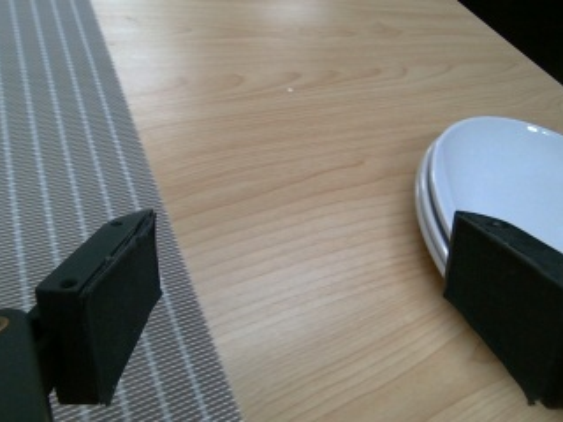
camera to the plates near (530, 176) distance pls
~28.8 centimetres
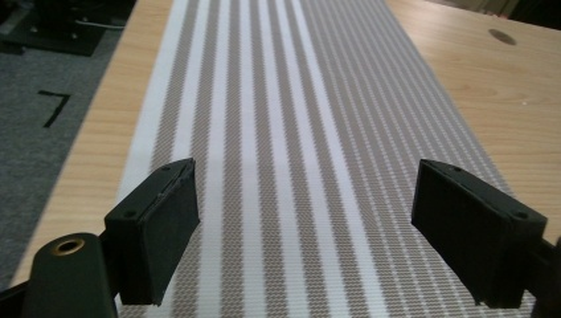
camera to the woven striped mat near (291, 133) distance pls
~22.4 centimetres
